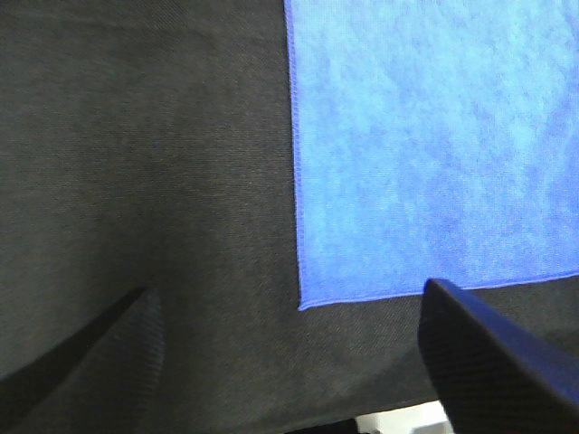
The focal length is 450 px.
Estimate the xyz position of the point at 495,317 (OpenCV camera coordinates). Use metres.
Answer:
(0.044, 0.025, 0.095)

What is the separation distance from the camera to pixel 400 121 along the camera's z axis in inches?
14.02

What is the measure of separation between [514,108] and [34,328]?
0.402 meters

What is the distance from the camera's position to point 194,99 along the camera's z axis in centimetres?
30.1

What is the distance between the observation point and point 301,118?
1.070 feet

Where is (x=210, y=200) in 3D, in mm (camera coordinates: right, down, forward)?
(-51, 2, 294)

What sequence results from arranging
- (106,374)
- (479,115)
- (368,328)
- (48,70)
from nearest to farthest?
(106,374)
(48,70)
(368,328)
(479,115)

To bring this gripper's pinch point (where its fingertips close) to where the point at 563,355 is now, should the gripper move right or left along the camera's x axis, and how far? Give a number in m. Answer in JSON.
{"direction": "right", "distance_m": 0.049}

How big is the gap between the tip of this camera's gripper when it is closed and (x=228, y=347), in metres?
0.178

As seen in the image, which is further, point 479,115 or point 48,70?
point 479,115

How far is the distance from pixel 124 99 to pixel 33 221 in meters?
0.091

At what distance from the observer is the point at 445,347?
0.105 meters

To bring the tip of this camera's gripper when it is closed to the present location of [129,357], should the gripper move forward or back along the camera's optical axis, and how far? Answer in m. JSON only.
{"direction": "back", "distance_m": 0.023}

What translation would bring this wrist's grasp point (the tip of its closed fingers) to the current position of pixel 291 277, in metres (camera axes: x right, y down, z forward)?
(0.003, 0.023, 0.184)

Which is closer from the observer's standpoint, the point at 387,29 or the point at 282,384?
the point at 282,384

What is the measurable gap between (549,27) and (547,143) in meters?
0.118

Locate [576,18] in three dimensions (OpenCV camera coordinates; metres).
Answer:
(0.288, -0.178, 0.449)

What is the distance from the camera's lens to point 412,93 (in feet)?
1.195

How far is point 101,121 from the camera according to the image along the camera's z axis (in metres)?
0.278

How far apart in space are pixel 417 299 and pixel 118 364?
28.1cm

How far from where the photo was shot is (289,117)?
0.324m

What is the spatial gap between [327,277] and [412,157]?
11.9cm

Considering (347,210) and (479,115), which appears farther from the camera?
(479,115)

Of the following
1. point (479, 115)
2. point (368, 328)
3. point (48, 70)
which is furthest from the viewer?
point (479, 115)

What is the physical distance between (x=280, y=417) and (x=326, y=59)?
25.5 cm

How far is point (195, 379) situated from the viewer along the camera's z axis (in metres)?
0.274

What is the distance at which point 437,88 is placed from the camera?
374 mm
